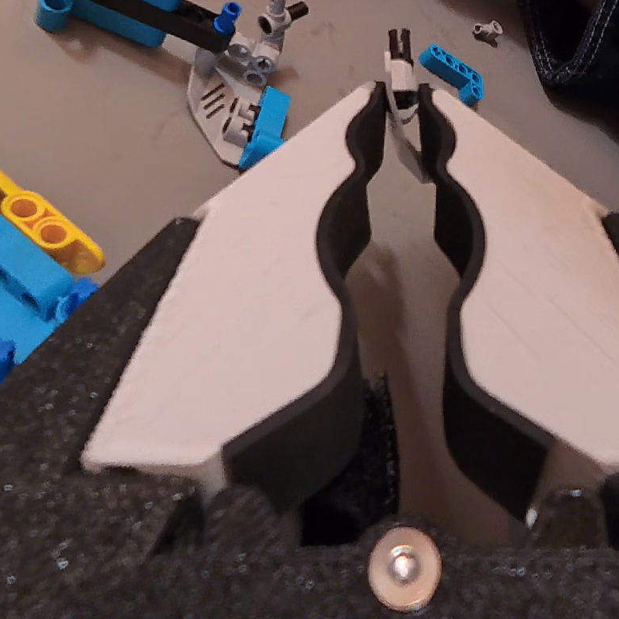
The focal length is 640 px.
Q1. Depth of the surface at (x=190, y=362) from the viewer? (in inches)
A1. 3.1 inches

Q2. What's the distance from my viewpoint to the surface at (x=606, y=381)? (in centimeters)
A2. 7.1 centimeters

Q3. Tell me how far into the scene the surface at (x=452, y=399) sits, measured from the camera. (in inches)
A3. 3.1 inches

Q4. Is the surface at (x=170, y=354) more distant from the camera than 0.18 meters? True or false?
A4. false

